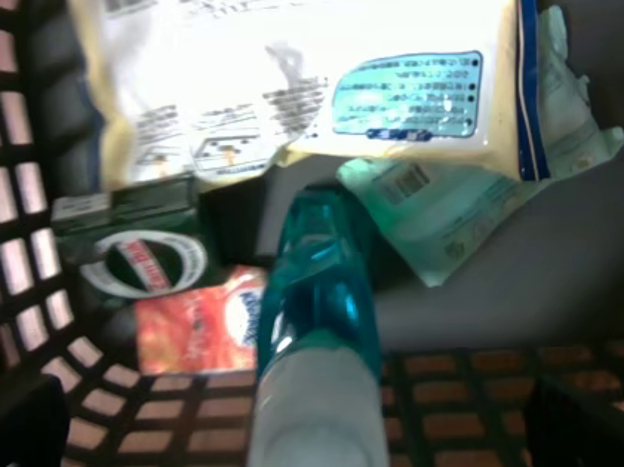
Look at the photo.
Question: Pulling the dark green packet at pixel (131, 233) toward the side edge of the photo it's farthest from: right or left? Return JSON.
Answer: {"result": "right"}

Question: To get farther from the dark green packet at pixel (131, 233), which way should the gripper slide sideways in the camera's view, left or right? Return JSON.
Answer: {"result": "right"}

